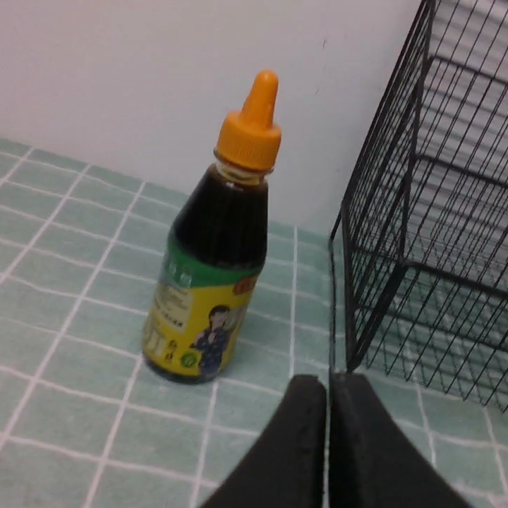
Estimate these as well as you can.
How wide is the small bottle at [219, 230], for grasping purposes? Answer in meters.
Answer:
0.050 m
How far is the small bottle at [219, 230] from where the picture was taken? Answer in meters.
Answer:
0.339 m
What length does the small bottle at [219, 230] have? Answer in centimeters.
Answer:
18.6 cm
